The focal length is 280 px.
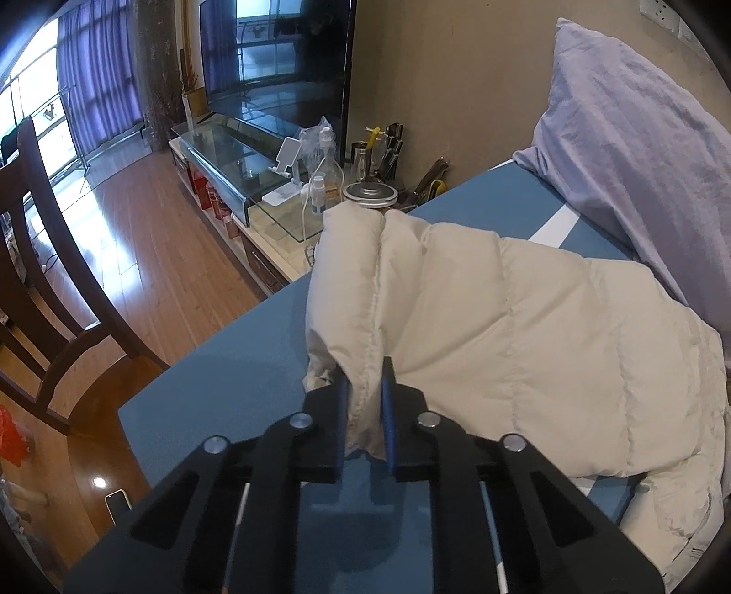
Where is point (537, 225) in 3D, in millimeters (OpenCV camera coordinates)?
(187, -79, 259)

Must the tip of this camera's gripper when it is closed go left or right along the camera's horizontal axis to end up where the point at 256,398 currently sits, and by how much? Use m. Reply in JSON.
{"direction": "left", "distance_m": 0.058}

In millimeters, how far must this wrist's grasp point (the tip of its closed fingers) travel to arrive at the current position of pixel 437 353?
37

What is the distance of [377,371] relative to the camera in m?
0.110

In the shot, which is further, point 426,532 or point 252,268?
point 252,268

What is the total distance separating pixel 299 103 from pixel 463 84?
1.554 ft

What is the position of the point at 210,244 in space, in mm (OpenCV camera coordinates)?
(-782, -269, 1255)

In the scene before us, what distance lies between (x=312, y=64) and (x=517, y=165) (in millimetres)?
601

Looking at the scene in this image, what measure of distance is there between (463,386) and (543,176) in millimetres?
365

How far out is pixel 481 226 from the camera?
0.242 meters

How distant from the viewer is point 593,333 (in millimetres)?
148

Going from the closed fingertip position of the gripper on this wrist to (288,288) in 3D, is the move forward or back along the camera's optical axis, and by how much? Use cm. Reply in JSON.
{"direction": "forward", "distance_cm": 5.1}

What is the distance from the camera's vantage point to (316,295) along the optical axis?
130 mm

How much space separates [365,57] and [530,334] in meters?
0.861

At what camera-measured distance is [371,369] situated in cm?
11.0

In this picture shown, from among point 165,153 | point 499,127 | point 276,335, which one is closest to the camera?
point 276,335

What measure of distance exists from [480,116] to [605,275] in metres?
0.532

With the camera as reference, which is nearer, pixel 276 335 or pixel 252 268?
pixel 276 335

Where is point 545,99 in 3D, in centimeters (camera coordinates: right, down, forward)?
(37.6, -41.4, 38.6)

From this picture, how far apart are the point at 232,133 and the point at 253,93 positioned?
34.2 centimetres

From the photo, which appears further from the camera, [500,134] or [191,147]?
[191,147]

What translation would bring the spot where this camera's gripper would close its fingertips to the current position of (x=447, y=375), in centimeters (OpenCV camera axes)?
(4.1, 0.4, 0.1)

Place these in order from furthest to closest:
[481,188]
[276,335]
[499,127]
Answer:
[499,127]
[481,188]
[276,335]

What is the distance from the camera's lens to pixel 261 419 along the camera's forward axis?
130 millimetres

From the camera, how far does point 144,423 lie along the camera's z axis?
116mm

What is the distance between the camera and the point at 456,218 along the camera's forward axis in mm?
247

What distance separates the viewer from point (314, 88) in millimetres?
605
